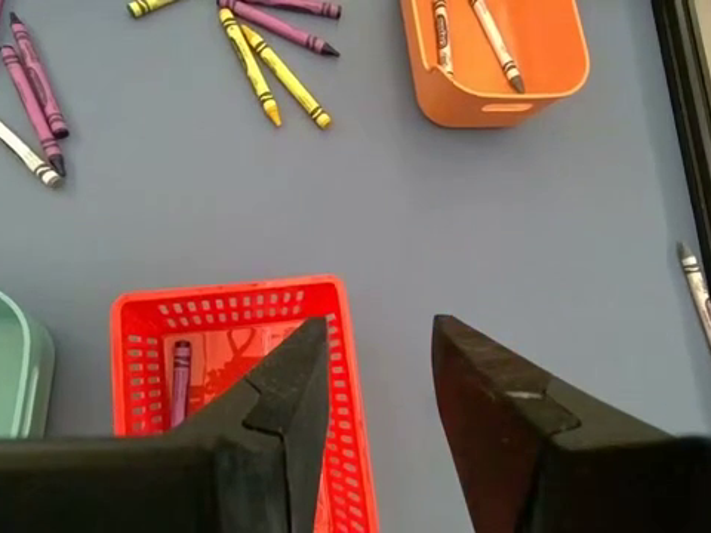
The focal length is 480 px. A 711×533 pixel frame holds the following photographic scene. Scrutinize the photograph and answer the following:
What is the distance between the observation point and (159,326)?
0.256m

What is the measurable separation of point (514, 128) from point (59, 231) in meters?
0.313

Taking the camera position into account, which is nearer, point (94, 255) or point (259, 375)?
point (259, 375)

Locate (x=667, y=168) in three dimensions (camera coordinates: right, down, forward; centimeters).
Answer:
(24.1, -7.6, 38.3)

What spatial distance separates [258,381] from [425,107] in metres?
0.293

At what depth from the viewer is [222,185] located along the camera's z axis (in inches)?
11.87

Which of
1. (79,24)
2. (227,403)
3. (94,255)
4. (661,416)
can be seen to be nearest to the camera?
(227,403)

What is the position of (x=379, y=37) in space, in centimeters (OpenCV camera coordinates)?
(1.7, -16.7, 35.2)

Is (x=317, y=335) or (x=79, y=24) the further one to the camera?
(x=79, y=24)

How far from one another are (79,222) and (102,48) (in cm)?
11.9

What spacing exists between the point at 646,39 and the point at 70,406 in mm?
502

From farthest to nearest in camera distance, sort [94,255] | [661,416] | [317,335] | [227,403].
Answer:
[661,416], [94,255], [317,335], [227,403]

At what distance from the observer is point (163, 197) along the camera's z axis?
0.956 feet

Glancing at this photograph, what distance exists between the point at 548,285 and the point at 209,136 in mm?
248

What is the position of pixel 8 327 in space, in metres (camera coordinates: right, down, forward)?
(-0.190, 0.034, 0.253)

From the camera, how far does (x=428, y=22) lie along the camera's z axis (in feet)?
1.178

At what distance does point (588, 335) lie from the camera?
33.5 cm

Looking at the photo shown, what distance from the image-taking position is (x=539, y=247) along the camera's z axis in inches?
13.47

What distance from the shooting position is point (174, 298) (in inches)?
8.98

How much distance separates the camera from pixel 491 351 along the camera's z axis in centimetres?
8.7

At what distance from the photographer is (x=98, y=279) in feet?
0.895

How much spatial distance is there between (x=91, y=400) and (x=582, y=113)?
1.284ft

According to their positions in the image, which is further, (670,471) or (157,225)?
(157,225)
